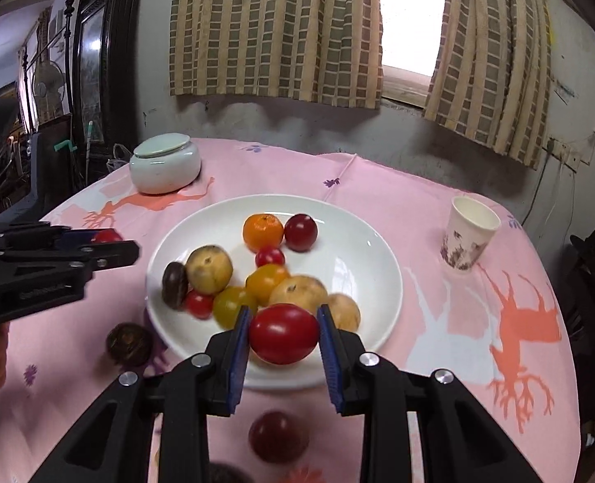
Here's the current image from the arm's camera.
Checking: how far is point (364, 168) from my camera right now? 48.8 centimetres
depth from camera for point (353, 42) 59.3 centimetres
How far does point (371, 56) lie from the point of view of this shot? 64.8 centimetres
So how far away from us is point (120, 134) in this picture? 106.0 centimetres
